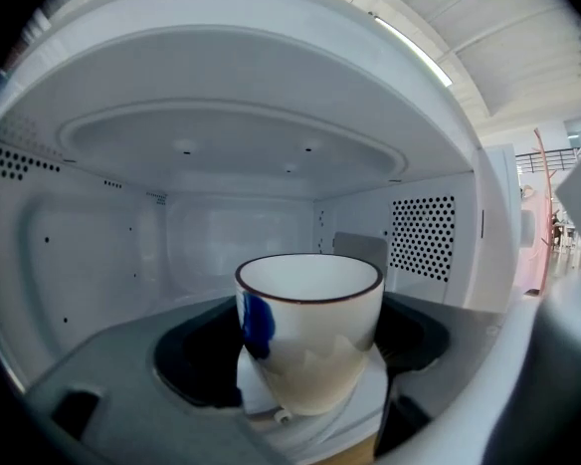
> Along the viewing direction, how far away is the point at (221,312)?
7.9 centimeters
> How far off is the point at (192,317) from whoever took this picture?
6.8 centimeters
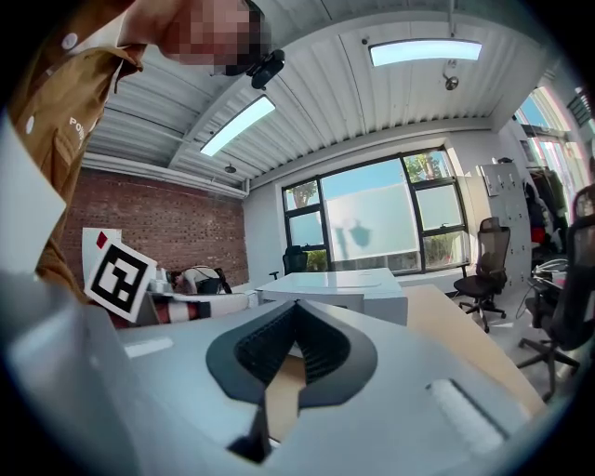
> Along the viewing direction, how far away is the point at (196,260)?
240.8 centimeters
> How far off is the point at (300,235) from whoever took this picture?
313.1 centimeters
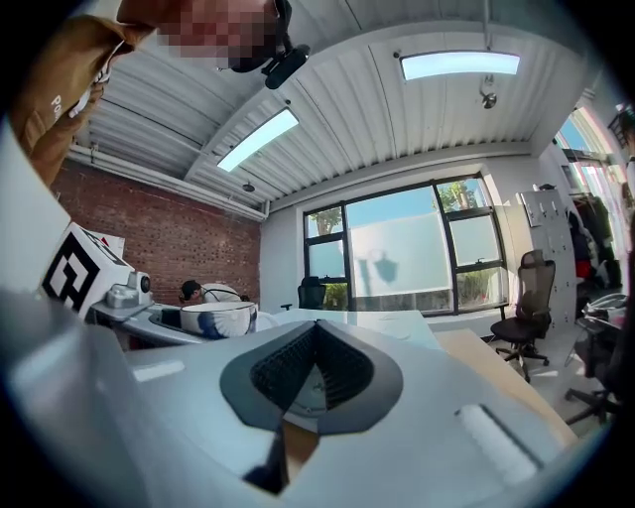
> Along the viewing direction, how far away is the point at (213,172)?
207.4 centimeters
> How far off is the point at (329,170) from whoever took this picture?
248.8 centimeters
